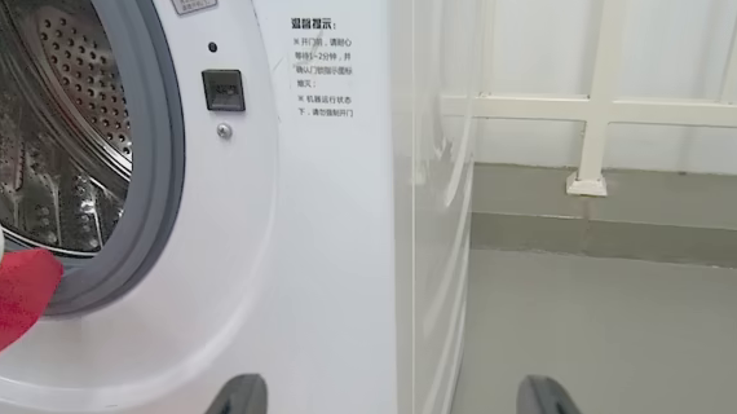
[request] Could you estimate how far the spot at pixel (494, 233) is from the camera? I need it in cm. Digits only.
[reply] 111.6
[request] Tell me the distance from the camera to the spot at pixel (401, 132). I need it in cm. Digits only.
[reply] 33.4
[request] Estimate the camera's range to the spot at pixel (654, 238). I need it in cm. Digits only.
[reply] 106.2
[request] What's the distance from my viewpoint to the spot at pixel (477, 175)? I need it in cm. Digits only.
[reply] 120.7
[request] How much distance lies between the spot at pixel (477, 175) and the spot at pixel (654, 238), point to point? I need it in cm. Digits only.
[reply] 32.8
